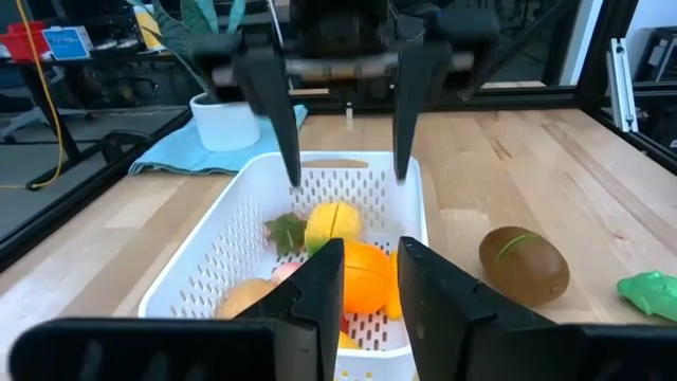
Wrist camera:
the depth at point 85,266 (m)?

Its depth is about 0.32 meters.

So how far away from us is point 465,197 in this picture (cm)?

38 centimeters or so.

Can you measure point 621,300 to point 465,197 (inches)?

My estimate is 7 inches.

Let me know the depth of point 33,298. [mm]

Approximately 292 millimeters.

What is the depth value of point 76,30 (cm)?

Point 76,30 sits about 170 centimeters away.

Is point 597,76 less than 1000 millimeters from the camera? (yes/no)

Yes.

